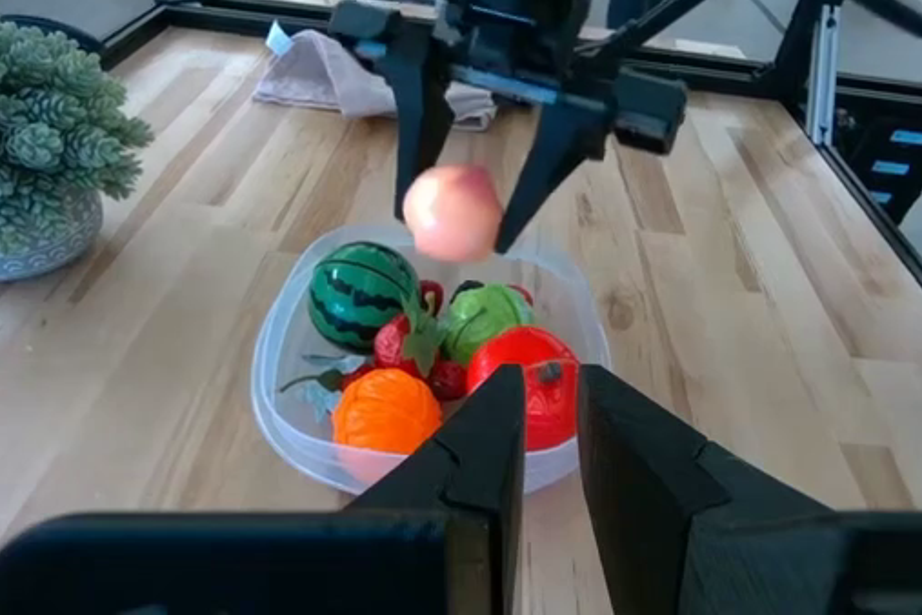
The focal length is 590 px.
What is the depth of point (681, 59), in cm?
75.0
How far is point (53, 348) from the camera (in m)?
0.326
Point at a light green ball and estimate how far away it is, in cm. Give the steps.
Location: (488, 308)
Edge pixels: (443, 342), (518, 294)
Apparent size = sqrt((518 - 443)^2 + (342 - 294)^2) = 89 px
Actual size ≈ 4.6 cm
Distance from the camera = focal length * actual size / apparent size = 590 * 4.6 / 89 = 30.5 cm
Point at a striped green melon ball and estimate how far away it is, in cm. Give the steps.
Location: (362, 284)
Edge pixels: (320, 334), (392, 250)
Apparent size = sqrt((392 - 320)^2 + (334 - 250)^2) = 111 px
Actual size ≈ 5.9 cm
Distance from the camera = focal length * actual size / apparent size = 590 * 5.9 / 111 = 31.4 cm
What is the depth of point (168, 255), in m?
0.394
